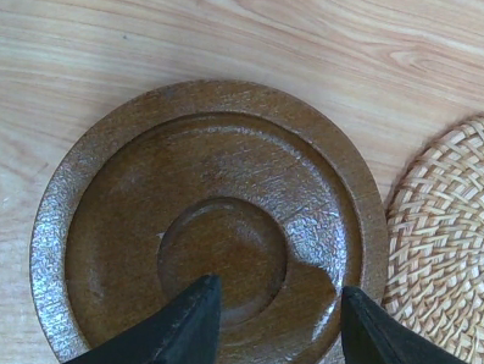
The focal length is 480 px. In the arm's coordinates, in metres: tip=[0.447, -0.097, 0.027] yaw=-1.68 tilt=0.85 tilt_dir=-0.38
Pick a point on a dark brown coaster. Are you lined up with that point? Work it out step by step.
Dark brown coaster: pixel (210, 247)
Going straight down, the gripper lands at: (274, 289)
Error right in the image: about -0.021 m
Error up in the image: about 0.014 m
Image right, in the arm's axes = (cos(yaw), sin(yaw)) = (cos(-1.68), sin(-1.68)) = (-0.109, -0.994)
Image up, in the arm's axes = (-sin(yaw), cos(yaw)) = (0.994, -0.109)
Move = error right * image right + error up * image up = -0.021 * (-0.109, -0.994) + 0.014 * (0.994, -0.109) = (0.016, 0.019) m
Goal = tip + move = (0.447, -0.097) + (0.016, 0.019) = (0.463, -0.078) m
Length of the move = sqrt(0.016^2 + 0.019^2) = 0.025 m
Lined up (within 0.02 m)? 0.025 >= 0.02, so no
